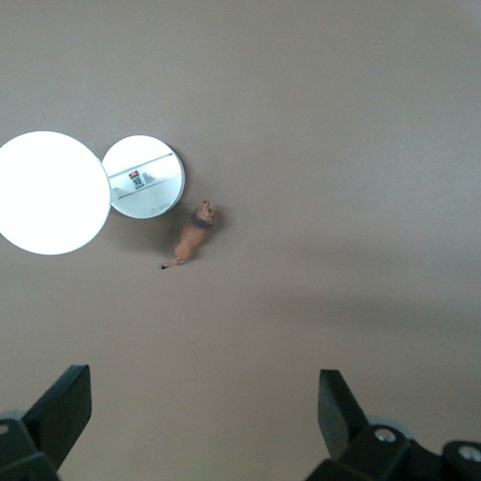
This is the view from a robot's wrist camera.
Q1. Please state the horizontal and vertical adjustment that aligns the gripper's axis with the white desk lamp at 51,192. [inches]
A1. Move the gripper 6 inches left and 4 inches up.

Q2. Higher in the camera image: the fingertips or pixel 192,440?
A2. In the camera image, the fingertips appear higher than pixel 192,440.

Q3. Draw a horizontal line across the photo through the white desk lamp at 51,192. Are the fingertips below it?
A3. Yes.

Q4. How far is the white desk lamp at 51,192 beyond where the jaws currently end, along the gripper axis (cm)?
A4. Roughly 21 centimetres.

